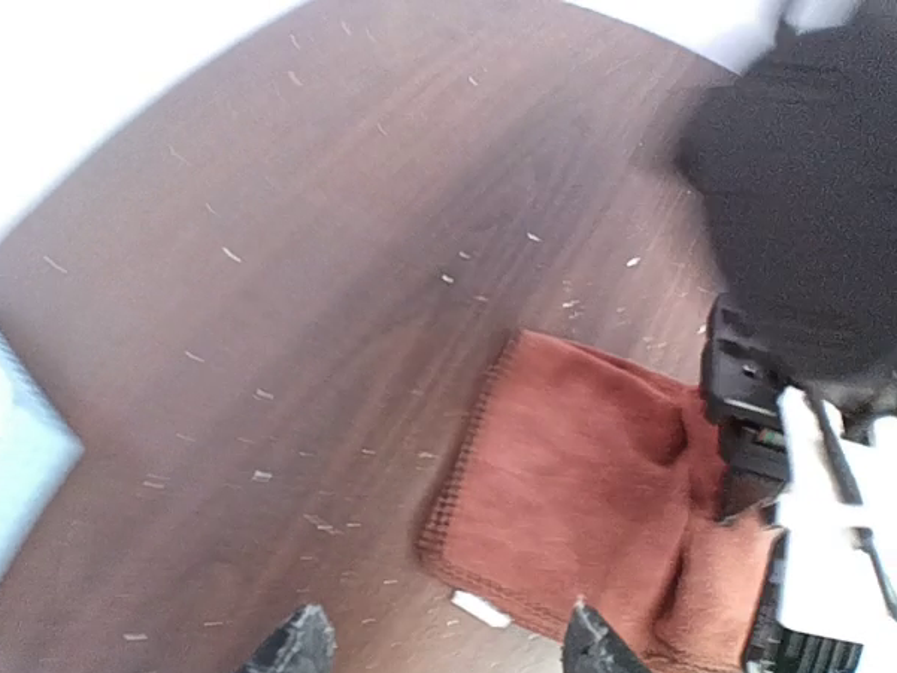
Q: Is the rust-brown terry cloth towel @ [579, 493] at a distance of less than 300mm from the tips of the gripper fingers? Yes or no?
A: Yes.
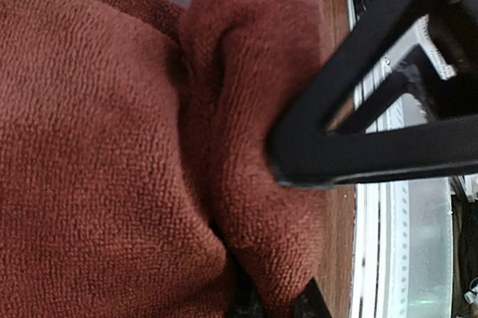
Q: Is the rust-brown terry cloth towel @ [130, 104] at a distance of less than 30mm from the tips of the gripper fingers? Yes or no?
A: No.
